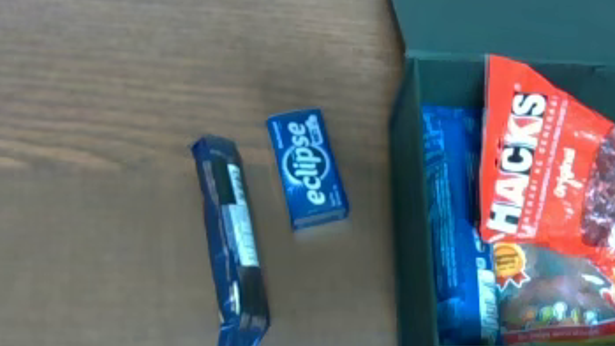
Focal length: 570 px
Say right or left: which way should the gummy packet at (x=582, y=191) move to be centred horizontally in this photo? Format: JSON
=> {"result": "left"}
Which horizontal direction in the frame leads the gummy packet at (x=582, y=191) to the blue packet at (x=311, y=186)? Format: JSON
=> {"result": "left"}
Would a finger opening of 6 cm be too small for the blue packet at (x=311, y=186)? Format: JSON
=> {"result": false}
